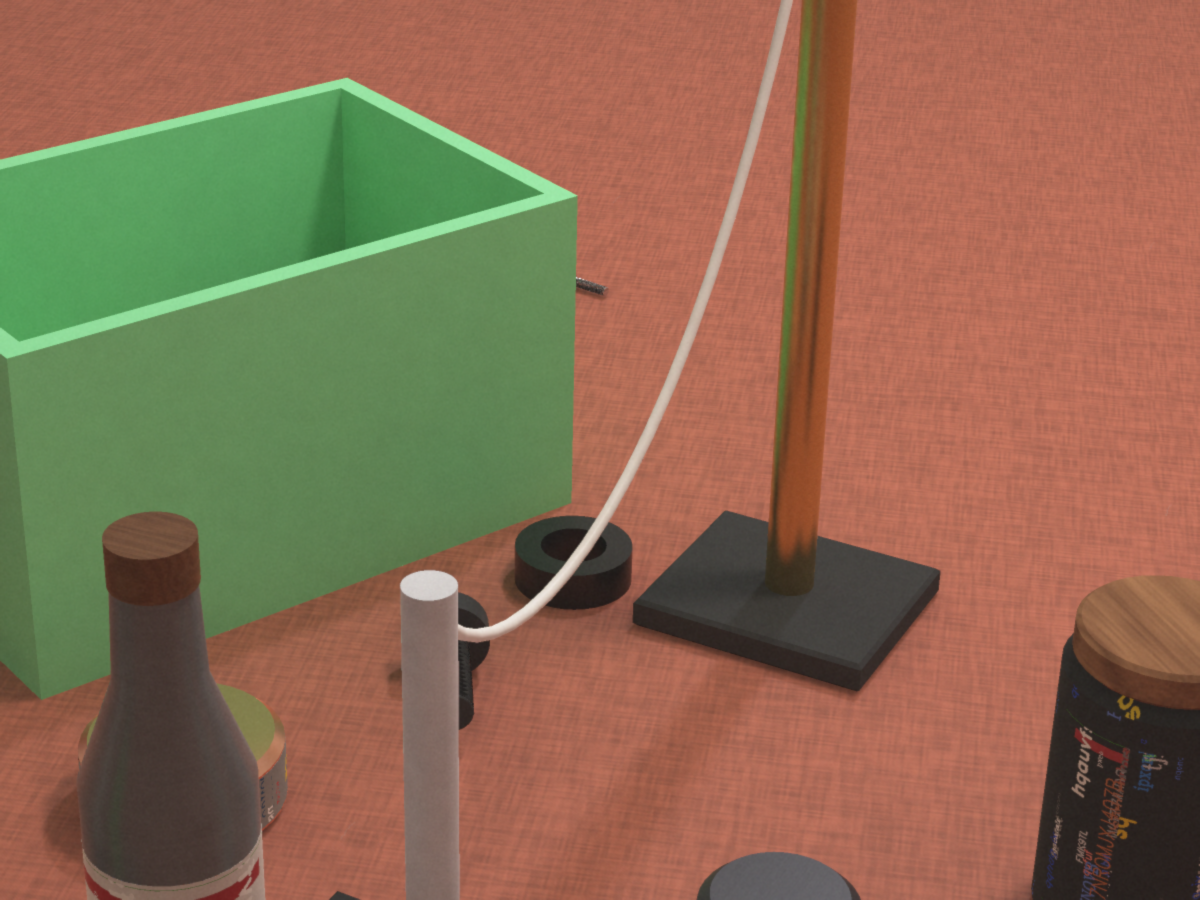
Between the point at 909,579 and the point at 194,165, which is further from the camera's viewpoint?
the point at 194,165

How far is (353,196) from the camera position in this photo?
4.401ft

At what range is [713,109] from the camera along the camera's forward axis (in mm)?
1782

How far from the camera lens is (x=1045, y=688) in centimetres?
113.8

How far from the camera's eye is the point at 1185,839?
931mm

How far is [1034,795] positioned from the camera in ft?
3.496

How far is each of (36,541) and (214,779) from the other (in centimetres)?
29.8

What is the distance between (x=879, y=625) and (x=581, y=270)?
447 millimetres

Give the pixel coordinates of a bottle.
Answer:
(165, 737)

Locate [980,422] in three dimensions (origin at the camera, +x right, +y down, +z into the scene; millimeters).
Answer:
(209, -15, 1367)

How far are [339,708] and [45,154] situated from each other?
0.326 metres

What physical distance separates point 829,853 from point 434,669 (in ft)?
0.813

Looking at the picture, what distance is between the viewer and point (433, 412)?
1.193 m

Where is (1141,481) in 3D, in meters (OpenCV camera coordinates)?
(0.285, 0.017, 1.312)

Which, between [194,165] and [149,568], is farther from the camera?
[194,165]

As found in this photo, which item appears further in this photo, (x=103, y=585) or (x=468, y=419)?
(x=468, y=419)

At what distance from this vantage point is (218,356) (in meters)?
1.099

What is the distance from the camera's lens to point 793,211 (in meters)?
1.088
